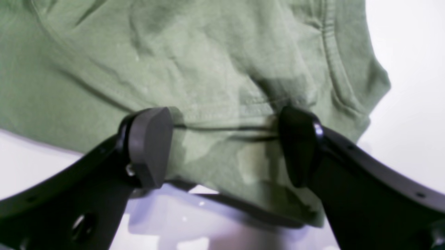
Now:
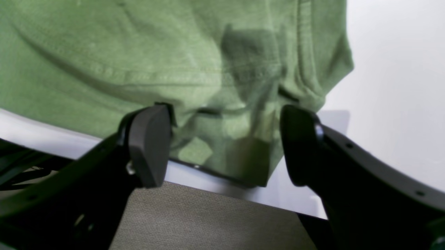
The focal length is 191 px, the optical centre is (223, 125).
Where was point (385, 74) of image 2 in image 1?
out of view
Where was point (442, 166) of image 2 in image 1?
out of view
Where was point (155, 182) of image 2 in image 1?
on the gripper
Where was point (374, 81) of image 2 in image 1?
out of view
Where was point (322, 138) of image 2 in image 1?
on the gripper
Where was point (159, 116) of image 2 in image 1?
on the gripper
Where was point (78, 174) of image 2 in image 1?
on the gripper
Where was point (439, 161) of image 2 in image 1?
out of view
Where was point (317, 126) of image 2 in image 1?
on the gripper
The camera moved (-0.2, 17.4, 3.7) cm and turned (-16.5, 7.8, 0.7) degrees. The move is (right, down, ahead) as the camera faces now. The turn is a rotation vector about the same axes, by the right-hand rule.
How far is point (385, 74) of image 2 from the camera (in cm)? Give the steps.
In image 1: out of view, so can't triangulate
Estimated depth ≈ 12.7 cm
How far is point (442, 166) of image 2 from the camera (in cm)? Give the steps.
In image 1: out of view, so can't triangulate
Estimated depth ≈ 14.8 cm
